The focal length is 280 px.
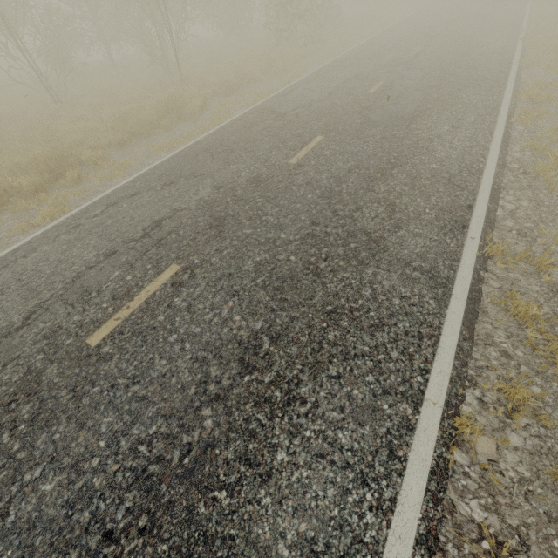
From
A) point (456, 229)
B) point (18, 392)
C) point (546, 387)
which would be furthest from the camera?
point (456, 229)

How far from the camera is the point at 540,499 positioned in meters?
2.18

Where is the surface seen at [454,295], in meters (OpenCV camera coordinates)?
(2.14, 0.20, 3.40)

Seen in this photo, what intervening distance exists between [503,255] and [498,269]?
0.35 meters

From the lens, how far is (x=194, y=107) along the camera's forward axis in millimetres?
9633

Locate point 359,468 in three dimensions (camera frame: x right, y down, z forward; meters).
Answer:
(0.67, 1.57, 2.32)

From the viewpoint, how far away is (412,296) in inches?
135

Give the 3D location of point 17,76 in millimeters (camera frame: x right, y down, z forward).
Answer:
(-20850, -16132, 22203)

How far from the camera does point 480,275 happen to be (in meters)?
3.65

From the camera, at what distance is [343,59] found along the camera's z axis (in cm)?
1280

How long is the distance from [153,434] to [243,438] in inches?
34.0

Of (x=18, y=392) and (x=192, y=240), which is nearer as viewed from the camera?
(x=18, y=392)

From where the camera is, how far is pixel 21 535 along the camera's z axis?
2.21 metres

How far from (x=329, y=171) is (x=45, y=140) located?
10.3m

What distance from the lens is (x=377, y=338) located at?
3.08 metres

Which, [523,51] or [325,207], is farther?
[523,51]

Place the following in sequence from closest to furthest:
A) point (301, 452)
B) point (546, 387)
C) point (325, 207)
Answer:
point (301, 452)
point (546, 387)
point (325, 207)

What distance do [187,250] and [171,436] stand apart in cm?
268

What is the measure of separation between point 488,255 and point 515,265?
1.09 feet

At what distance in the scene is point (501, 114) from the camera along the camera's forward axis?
679cm

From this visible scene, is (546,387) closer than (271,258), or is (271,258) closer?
(546,387)

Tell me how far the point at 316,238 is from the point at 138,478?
11.5 ft

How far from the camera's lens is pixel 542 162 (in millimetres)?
5332
